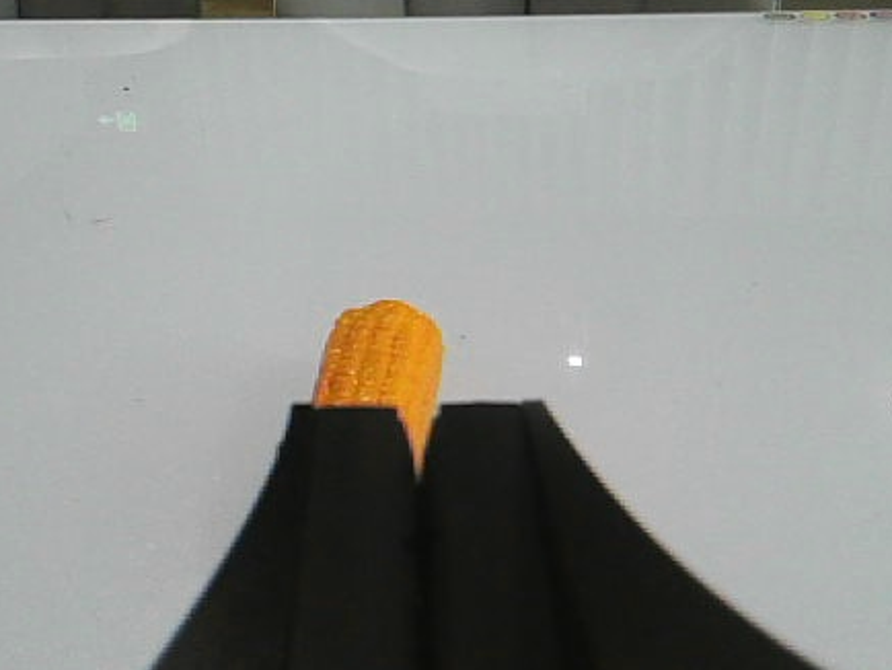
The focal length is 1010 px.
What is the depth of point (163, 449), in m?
0.392
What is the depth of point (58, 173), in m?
0.626
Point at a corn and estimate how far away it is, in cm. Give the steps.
Position in the image: (381, 356)
Opposite edges: (321, 362), (438, 393)
Size in the image = √((438 − 321)² + (393 − 362)²) = 121 px
Physical size ≈ 4.4 cm
Depth = focal length × physical size ÷ size in the image = 1010 × 4.4 ÷ 121 = 36.7 cm
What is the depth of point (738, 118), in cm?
66.1
